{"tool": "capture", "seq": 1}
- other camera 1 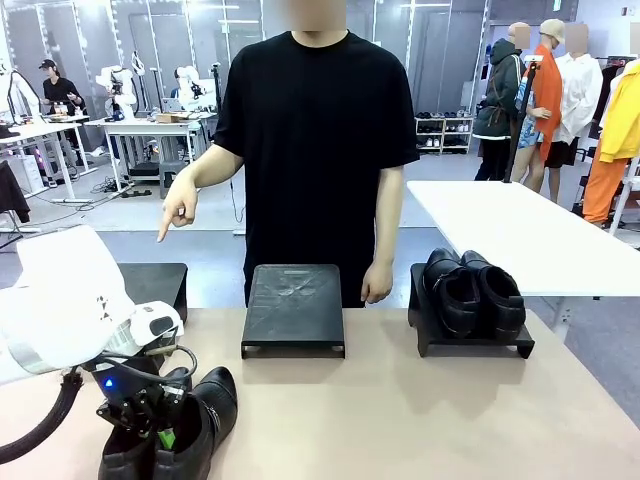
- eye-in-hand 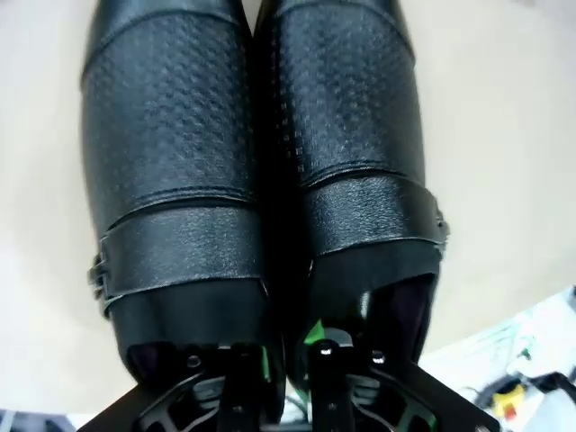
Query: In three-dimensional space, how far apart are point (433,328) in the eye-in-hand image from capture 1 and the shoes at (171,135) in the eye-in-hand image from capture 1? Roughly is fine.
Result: Roughly 26cm
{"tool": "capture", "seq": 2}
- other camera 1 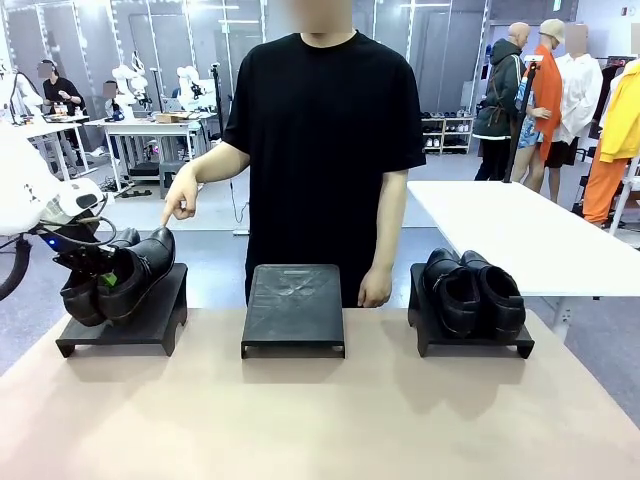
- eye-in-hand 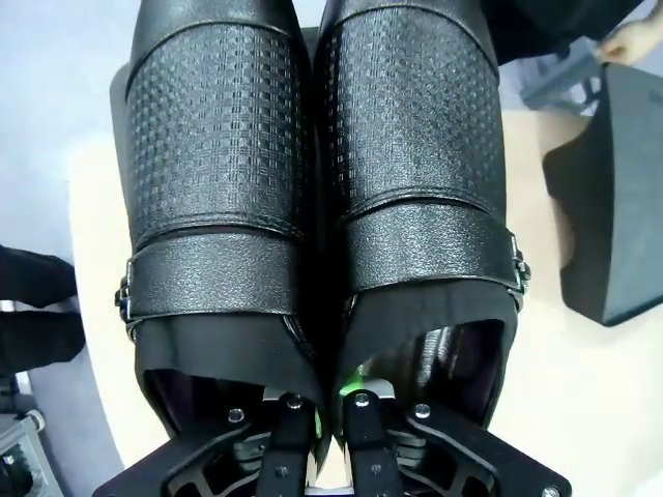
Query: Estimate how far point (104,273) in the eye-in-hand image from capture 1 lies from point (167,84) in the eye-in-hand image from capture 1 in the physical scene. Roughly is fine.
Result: Roughly 7cm
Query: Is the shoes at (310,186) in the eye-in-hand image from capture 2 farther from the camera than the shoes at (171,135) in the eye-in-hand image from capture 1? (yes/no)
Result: Yes
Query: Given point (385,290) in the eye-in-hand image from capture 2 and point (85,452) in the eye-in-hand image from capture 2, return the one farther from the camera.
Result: Point (85,452) in the eye-in-hand image from capture 2
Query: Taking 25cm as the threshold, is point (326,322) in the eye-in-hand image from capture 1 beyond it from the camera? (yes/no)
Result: No
